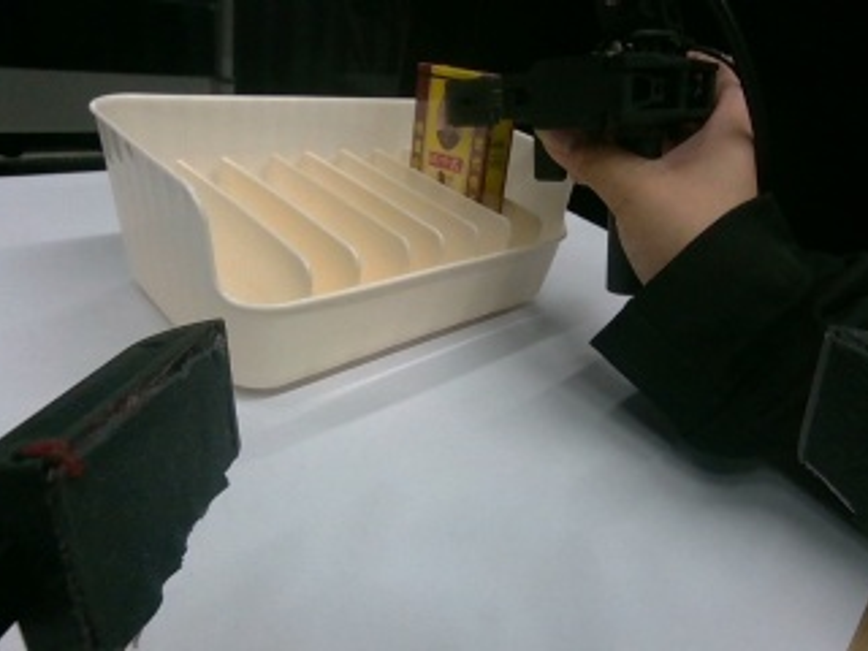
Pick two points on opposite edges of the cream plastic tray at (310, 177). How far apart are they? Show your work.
Actual size ≈ 23.1 cm
Edge pixels: (123, 241), (560, 241)
Apparent size = 560 − 123 = 437 px
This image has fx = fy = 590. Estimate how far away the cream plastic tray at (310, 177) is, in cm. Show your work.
Distance = focal length × actual size ÷ apparent size = 590 × 23.1 ÷ 437 = 31.2 cm
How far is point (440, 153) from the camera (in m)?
0.357
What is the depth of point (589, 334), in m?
0.366
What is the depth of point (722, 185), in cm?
25.5
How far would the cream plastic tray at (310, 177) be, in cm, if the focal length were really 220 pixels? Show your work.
Distance = focal length × actual size ÷ apparent size = 220 × 23.1 ÷ 437 = 11.6 cm
